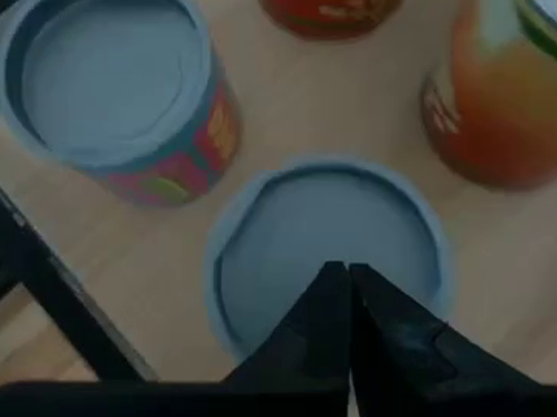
Of the point at x=480, y=362 and the point at x=22, y=130, the lower depth value goes to the point at x=480, y=362.
The point at x=198, y=223 appears at a camera distance of 20 centimeters.
The depth of the point at x=34, y=210 is 21 centimeters.
